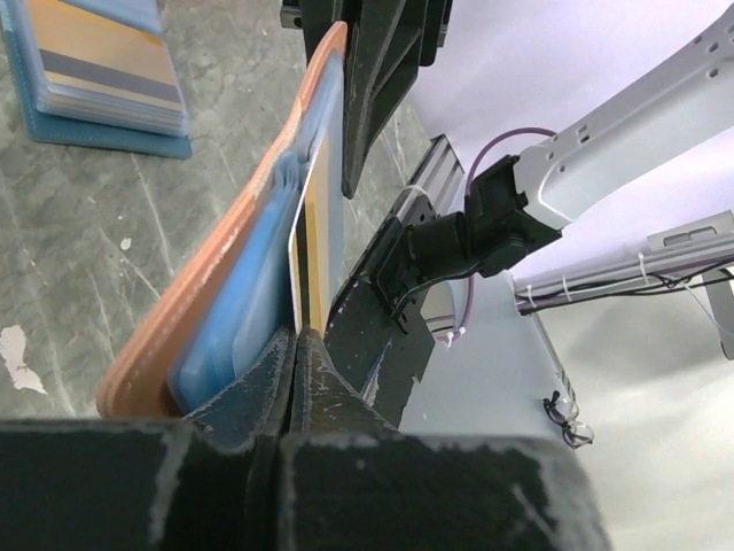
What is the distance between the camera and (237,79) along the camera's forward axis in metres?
0.384

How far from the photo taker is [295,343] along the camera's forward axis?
0.410 ft

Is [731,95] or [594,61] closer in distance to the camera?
[731,95]

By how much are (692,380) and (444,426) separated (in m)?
0.744

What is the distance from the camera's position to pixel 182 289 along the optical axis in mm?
98

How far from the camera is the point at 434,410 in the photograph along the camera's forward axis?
1.647 ft

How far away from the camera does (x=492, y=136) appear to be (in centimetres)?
74.4

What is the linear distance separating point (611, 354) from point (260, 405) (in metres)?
1.085

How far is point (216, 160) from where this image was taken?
34.0 centimetres

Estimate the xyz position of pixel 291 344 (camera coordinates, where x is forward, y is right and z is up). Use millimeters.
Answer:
(123, -19, -17)

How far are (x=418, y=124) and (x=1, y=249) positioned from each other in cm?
57.4

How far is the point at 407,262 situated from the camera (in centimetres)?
51.5

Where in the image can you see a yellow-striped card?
(94, 69)

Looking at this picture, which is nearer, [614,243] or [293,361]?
[293,361]

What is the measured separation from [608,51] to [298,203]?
2.153ft

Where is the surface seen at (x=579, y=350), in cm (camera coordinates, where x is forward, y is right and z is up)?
(104.9, 43.0, -15.3)

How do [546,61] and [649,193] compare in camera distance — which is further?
[649,193]

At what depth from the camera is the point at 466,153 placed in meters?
0.772
